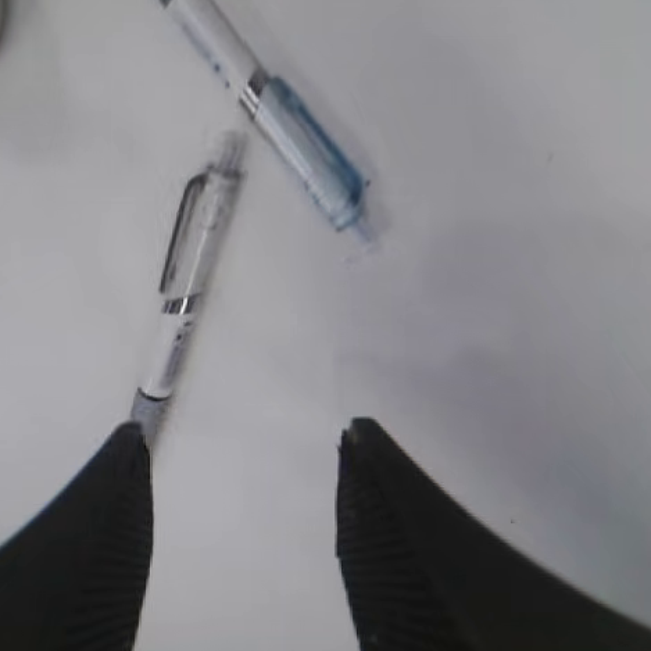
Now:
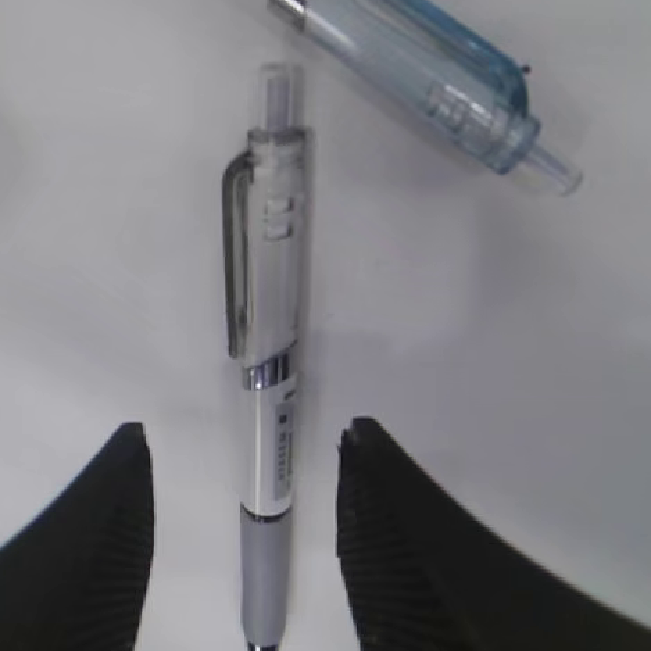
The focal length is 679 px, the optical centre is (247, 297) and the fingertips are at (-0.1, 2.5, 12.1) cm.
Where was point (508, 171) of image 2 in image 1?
[341, 231]
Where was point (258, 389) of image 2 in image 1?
[169, 314]
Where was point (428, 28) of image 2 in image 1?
[317, 145]
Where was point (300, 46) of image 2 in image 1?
[249, 128]
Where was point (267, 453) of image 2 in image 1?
[163, 356]
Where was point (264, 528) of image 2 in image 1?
[150, 403]
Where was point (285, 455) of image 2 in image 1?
[173, 361]
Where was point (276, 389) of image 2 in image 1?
[180, 317]
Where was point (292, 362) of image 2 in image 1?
[194, 306]
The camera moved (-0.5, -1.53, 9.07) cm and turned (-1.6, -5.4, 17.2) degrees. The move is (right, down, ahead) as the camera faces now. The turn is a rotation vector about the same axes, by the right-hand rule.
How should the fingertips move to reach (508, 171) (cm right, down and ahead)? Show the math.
Match in image 1: (341, 231)
Lens distortion: small
With the camera's turn undone = (341, 231) rotated by (1.6, 5.4, -17.2) degrees = (380, 176)
Parallax in x = 380 - 508 = -128 px
Pixels from centre = 380 - 247 = 133 px
Depth = (focal length * move right - pixels from centre * move ahead) / parallax = (679 * (-0.5) - 133 * 9.07) / (-128) = (-339.5 - 1206.31) / (-128) = -1545.81 / (-128) = 12.1 cm
Right of the camera = (x - centre x) * depth / focal length = (508 - 247) * 12.1 / 679 = 4.7 cm
Down from the camera = (y - centre y) * depth / focal length = (171 - 297) * 12.1 / 679 = -2.2 cm
Offset = (right, down, depth) - fingertips = (4.7, -2.2, 12.1) - (-0.1, 2.5, 12.1) = (4.8, -4.7, 0.0) cm
Between the fingers? no
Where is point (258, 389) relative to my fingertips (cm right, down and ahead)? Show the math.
Match in image 1: (169, 314)
Lens distortion: small
With the camera's turn undone = (169, 314) rotated by (1.6, 5.4, -17.2) degrees = (238, 308)
Parallax in y = 308 - 389 = -81 px
Pixels from centre = 308 - 297 = 11 px
Depth = (focal length * move down - pixels from centre * move ahead) / parallax = (679 * (-1.53) - 11 * 9.07) / (-81) = (-1038.87 - 99.77) / (-81) = -1138.64 / (-81) = 14.1 cm
Right of the camera = (x - centre x) * depth / focal length = (258 - 247) * 14.1 / 679 = 0.2 cm
Down from the camera = (y - centre y) * depth / focal length = (389 - 297) * 14.1 / 679 = 1.9 cm
Offset = (right, down, depth) - fingertips = (0.2, 1.9, 14.1) - (-0.1, 2.5, 12.1) = (0.3, -0.6, 2.0) cm
Between the fingers? no
